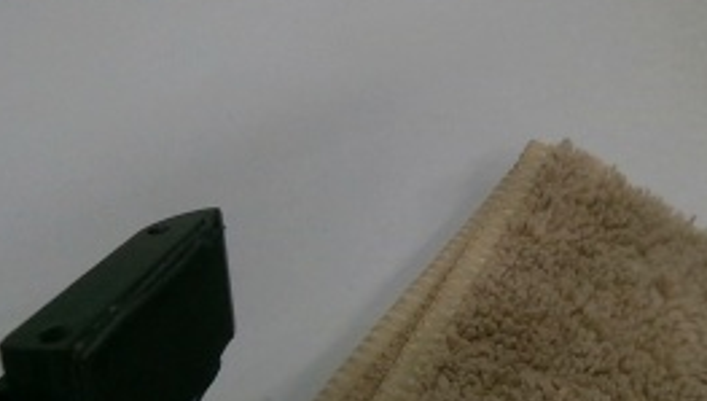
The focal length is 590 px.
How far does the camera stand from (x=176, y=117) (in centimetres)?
18.3

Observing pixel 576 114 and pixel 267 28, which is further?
pixel 267 28

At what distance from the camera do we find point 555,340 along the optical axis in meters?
0.132

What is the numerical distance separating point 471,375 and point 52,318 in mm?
89

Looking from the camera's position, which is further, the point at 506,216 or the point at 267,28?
the point at 267,28

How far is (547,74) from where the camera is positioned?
0.639 ft

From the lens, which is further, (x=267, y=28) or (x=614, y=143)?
(x=267, y=28)

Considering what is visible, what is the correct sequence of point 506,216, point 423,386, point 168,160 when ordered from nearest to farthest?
point 423,386
point 506,216
point 168,160

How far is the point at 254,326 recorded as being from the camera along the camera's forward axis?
14.5cm

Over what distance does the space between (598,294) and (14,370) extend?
0.121 metres

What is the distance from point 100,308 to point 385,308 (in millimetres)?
88

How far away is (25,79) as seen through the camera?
0.629 ft

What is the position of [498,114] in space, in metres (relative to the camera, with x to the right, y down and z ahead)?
(0.047, -0.028, 0.184)

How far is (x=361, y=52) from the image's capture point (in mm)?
200

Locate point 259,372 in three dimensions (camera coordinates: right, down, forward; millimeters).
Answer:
(-21, 40, 138)

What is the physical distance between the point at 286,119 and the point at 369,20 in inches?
2.16

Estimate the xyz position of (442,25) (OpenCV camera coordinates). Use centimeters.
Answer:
(3.2, -6.3, 20.8)

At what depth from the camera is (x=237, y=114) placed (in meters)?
0.184

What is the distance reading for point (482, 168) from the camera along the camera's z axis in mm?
172

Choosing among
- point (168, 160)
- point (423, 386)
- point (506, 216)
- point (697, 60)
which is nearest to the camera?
point (423, 386)

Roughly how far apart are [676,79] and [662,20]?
33 millimetres

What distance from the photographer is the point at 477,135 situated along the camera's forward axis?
7.03 inches

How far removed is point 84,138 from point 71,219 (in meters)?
0.028
